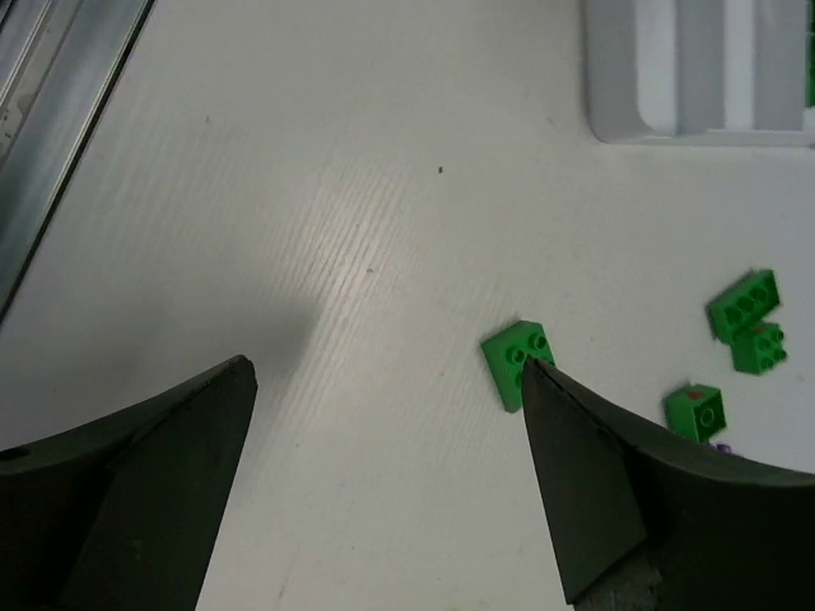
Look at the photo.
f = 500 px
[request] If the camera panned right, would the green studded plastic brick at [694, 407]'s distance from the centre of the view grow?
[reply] No.
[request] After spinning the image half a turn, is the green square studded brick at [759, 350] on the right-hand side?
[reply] No.
